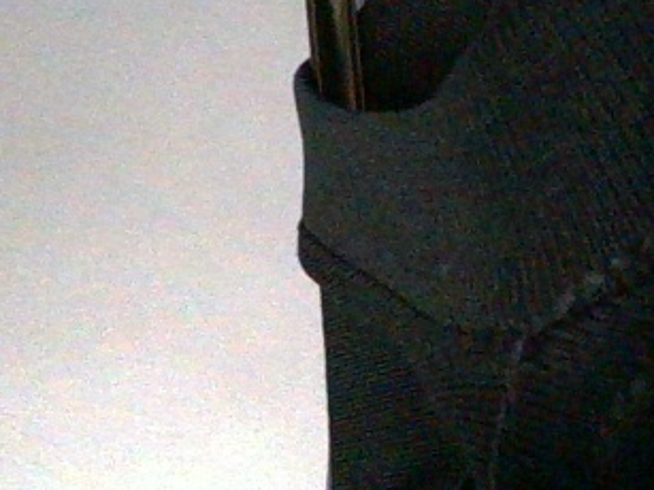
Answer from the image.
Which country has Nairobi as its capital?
Kenya
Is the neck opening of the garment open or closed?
Open
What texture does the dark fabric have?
The fabric has a ribbed knit texture with fine lines running along it.
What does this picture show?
It shows a close-up of a dark knitted garment with a thin brownish bar in its opening, next to a plain pale surface.
what depth is the ribbed black collar seen at <578, 150> at
Roughly 63 millimetres from the viewpoint.
